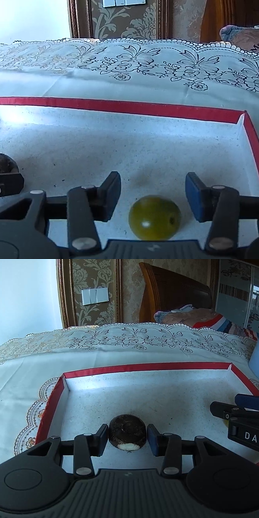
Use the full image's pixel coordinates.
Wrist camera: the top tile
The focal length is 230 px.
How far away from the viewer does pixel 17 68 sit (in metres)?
0.445

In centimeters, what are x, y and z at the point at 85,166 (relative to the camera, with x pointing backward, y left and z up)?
(-21.4, 4.1, -3.4)

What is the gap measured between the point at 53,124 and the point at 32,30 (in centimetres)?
67.1

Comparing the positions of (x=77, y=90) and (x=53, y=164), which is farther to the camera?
(x=77, y=90)

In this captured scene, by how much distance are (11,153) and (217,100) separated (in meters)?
0.267

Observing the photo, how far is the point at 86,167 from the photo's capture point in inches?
8.42

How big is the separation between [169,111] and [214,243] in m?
0.187

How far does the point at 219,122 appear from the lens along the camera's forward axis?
0.227m

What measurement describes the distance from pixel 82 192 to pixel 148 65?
34.7 centimetres

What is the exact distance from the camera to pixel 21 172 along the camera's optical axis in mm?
211

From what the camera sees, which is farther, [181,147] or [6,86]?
[6,86]

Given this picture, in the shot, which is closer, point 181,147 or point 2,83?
point 181,147

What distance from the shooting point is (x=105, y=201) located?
0.100 m

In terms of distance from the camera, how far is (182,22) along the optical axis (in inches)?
39.67

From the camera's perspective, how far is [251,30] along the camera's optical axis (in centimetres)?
89.3

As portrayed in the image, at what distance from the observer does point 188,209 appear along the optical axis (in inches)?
6.67

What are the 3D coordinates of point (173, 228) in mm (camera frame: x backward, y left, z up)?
(-126, -24, -58)

